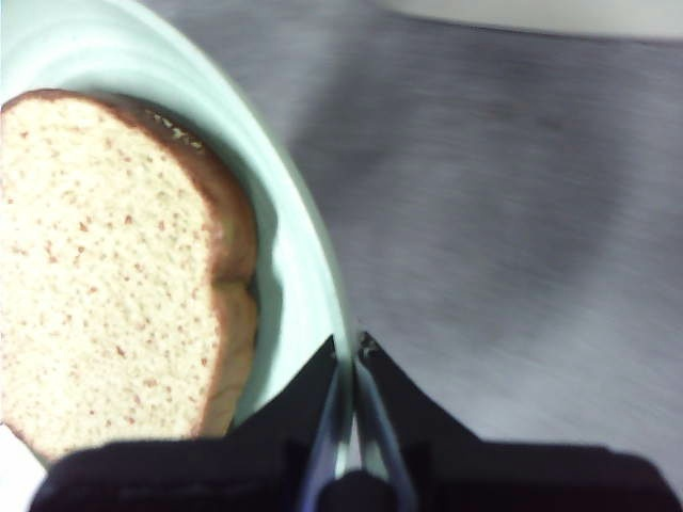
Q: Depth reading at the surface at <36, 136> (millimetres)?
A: 168 mm
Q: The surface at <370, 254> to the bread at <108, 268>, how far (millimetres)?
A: 145 mm
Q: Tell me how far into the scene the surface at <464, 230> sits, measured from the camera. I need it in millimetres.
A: 254 mm
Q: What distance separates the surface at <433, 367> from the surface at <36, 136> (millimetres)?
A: 204 mm
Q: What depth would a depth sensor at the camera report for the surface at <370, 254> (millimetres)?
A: 277 mm
